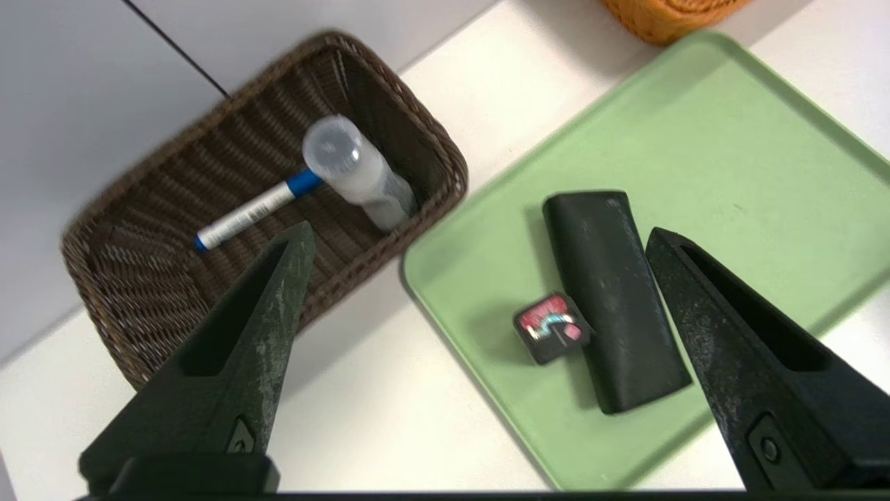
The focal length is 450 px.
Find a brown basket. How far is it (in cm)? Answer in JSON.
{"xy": [149, 284], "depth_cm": 39.5}
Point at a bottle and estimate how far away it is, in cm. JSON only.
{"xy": [344, 158], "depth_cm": 27.3}
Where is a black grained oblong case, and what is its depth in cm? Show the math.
Position in the image: (631, 353)
Opposite edges: (578, 192), (648, 402)
Size in the image = √((648 − 578)² + (402 − 192)²) = 221 px
True size ≈ 17.1 cm
Distance from the camera = focal length × true size ÷ size in the image = 450 × 17.1 ÷ 221 = 34.8 cm
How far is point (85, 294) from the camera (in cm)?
34.4
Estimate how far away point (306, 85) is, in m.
0.395
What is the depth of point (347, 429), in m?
0.396
